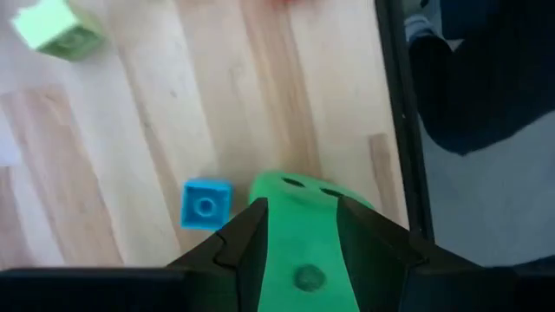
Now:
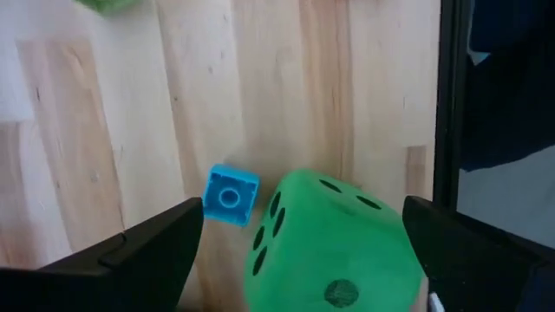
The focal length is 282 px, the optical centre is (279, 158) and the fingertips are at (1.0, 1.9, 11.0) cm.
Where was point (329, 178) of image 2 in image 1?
[294, 175]
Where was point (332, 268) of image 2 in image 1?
[295, 256]
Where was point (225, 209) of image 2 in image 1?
[203, 218]
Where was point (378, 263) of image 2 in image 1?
[337, 244]
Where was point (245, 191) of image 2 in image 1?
[219, 198]
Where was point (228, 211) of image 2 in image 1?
[206, 220]
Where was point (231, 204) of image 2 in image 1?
[208, 213]
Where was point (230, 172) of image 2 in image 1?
[202, 184]
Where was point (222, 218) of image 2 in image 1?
[202, 227]
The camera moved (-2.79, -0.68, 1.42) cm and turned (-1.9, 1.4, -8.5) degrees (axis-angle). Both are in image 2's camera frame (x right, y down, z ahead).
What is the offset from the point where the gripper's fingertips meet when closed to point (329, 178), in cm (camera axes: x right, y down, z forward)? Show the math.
Same point in image 1: (294, 175)
Lens distortion: small
With the camera's turn undone = (294, 175) rotated by (1.9, -1.4, 8.5) degrees = (285, 167)
Shift in x = 285 − 329 = -44 px
Pixels from centre = 285 − 279 = 6 px
Depth = (focal length × move right − pixels from centre × move ahead) ÷ shift = (282 × (-2.79) − 6 × 1.42) ÷ (-44) = (-786.78 − 8.52) ÷ (-44) = -795.3 ÷ (-44) = 18.1 cm
Right of the camera = (x − centre x) × depth ÷ focal length = (329 − 279) × 18.1 ÷ 282 = 3.2 cm
Down from the camera = (y − centre y) × depth ÷ focal length = (178 − 158) × 18.1 ÷ 282 = 1.3 cm
Offset = (right, down, depth) − fingertips = (3.2, 1.3, 18.1) − (1.0, 1.9, 11.0) = (2.2, -0.6, 7.1) cm
Between the fingers? no
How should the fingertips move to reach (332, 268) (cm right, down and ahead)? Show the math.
Same point in image 1: (295, 256)
Lens distortion: small
With the camera's turn undone = (295, 256) rotated by (1.9, -1.4, 8.5) degrees = (274, 246)
Shift in x = 274 − 332 = -58 px
Pixels from centre = 274 − 279 = -5 px
Depth = (focal length × move right − pixels from centre × move ahead) ÷ shift = (282 × (-2.79) − (-5) × 1.42) ÷ (-58) = (-786.78 − (-7.1)) ÷ (-58) = -779.68 ÷ (-58) = 13.4 cm
Right of the camera = (x − centre x) × depth ÷ focal length = (332 − 279) × 13.4 ÷ 282 = 2.5 cm
Down from the camera = (y − centre y) × depth ÷ focal length = (268 − 158) × 13.4 ÷ 282 = 5.2 cm
Offset = (right, down, depth) − fingertips = (2.5, 5.2, 13.4) − (1.0, 1.9, 11.0) = (1.5, 3.3, 2.4) cm
Between the fingers? no
